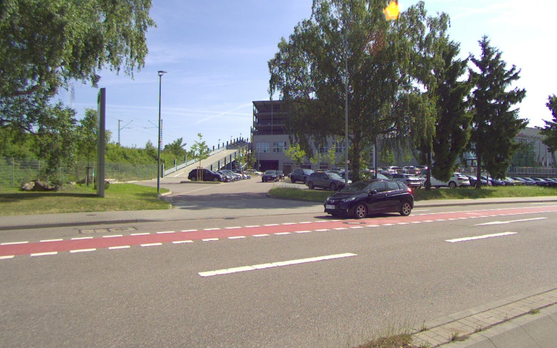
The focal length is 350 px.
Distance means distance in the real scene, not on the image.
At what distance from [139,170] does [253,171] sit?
2938 centimetres

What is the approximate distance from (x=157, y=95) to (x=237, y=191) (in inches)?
348

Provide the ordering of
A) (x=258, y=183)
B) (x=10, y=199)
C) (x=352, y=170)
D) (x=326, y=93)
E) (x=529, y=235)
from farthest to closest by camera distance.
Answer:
(x=258, y=183) > (x=352, y=170) > (x=326, y=93) > (x=10, y=199) > (x=529, y=235)

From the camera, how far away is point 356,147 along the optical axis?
26.4 metres

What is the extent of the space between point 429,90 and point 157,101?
1832 cm

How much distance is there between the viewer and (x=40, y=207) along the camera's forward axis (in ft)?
44.8

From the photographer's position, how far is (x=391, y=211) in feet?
52.9

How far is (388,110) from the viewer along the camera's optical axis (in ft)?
83.0

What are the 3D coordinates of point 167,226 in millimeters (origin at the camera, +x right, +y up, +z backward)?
(-3426, -1545, -10850)

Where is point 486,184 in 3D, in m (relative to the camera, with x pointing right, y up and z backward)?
(19.77, -0.95, -34.44)

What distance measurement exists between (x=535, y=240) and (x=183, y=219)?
1025 cm

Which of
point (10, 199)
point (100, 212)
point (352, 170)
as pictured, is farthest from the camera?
point (352, 170)

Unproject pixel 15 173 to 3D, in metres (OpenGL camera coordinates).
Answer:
(-22.92, 0.07, -30.01)

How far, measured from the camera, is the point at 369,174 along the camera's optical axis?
2624 cm

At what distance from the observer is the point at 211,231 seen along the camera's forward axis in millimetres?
9707

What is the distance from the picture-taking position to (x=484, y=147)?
3146 cm

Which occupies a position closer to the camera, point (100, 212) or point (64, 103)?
point (100, 212)

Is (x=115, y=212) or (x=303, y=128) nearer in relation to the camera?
(x=115, y=212)

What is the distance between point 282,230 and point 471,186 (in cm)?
2864

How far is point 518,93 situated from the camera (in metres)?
30.7

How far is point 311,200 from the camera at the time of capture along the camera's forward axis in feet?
66.7

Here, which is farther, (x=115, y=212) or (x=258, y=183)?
(x=258, y=183)

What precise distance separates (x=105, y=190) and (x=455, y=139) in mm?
24666
